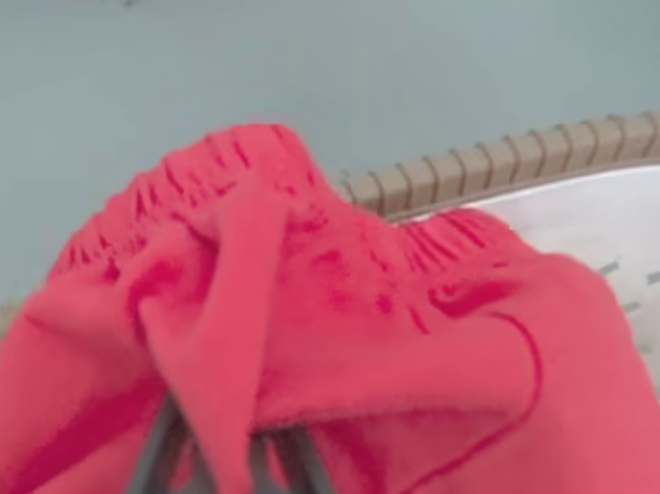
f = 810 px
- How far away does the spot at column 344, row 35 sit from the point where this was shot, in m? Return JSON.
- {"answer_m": 0.426}
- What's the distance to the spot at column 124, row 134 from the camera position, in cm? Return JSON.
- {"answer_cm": 38.4}
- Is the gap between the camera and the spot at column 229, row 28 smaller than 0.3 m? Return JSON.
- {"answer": false}
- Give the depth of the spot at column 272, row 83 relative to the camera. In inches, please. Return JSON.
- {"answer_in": 16.0}
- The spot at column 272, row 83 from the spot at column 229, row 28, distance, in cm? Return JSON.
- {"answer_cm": 4.2}
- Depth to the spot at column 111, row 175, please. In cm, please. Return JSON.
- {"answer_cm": 37.1}
